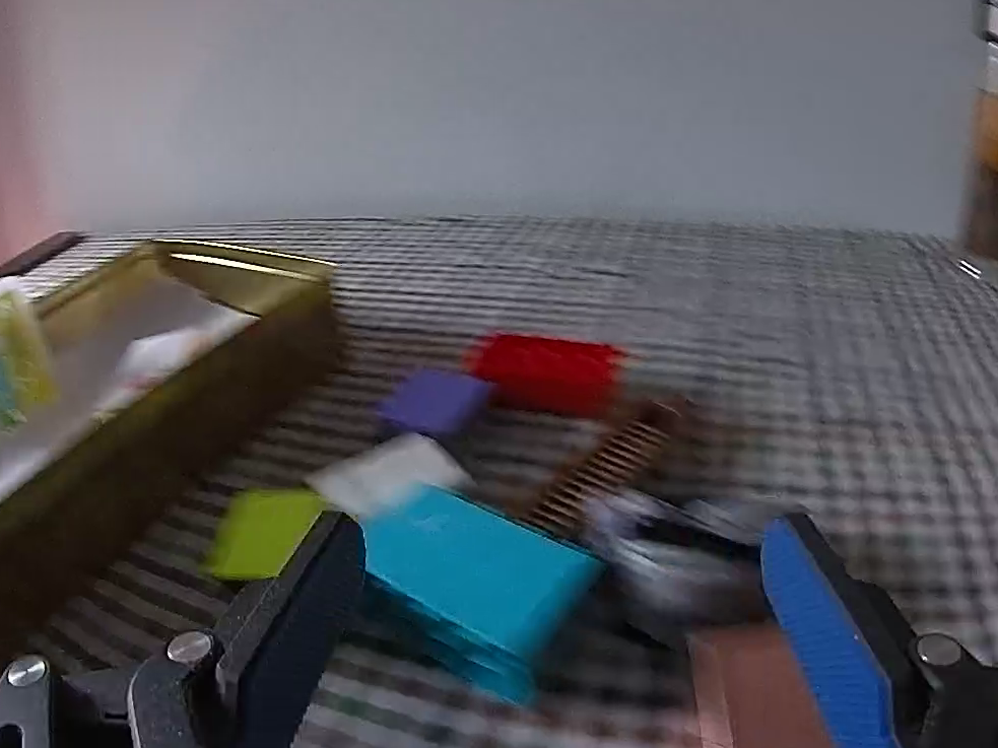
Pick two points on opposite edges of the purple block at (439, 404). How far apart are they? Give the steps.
Real size ≈ 4.3 cm
Endpoints: (383, 400), (484, 408)
Apparent size = √((484 - 383)² + (408 - 400)²) = 101 px
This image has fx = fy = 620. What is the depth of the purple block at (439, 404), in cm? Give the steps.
Distance from the camera = focal length × real size / apparent size = 620 × 4.3 / 101 = 26.4 cm
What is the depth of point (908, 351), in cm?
31.2
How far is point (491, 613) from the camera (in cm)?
14.9
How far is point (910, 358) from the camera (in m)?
0.305
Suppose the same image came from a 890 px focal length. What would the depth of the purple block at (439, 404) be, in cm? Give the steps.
Distance from the camera = focal length × real size / apparent size = 890 × 4.3 / 101 = 37.9 cm
